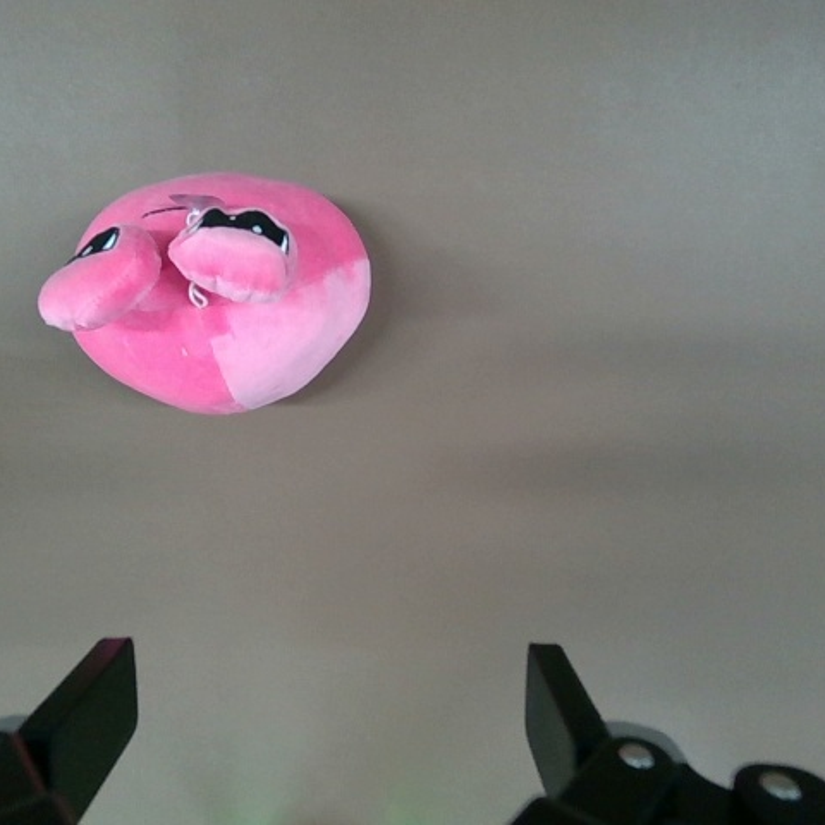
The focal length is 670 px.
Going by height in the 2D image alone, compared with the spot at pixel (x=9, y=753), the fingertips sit higher.
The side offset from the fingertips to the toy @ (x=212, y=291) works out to 6.6 cm to the left.
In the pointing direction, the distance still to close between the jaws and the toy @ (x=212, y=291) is 15.6 cm.
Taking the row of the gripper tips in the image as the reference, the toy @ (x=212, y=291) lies above it.
